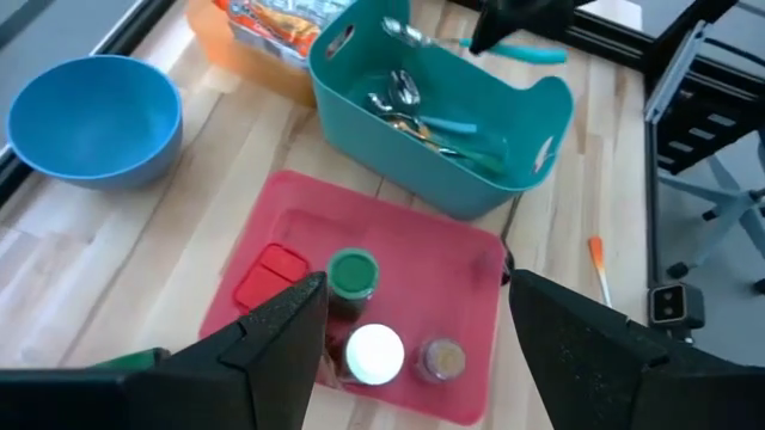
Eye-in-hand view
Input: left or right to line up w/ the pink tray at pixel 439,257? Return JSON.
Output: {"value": "right"}
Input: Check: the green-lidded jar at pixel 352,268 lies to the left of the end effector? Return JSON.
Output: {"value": true}
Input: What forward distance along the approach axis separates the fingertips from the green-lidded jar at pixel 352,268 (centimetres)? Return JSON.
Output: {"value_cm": 19.0}
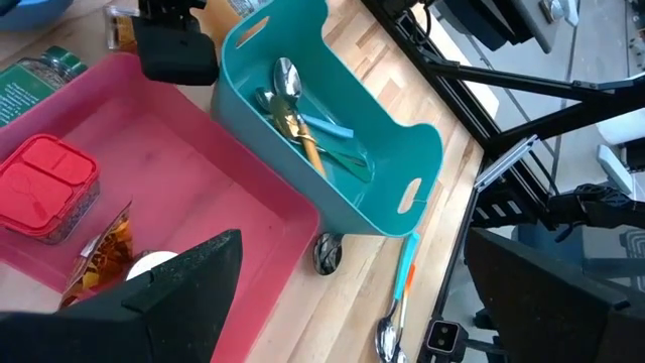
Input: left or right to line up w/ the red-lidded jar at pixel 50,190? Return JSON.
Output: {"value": "left"}
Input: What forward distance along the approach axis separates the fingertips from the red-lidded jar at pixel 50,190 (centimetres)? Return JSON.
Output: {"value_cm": 11.1}
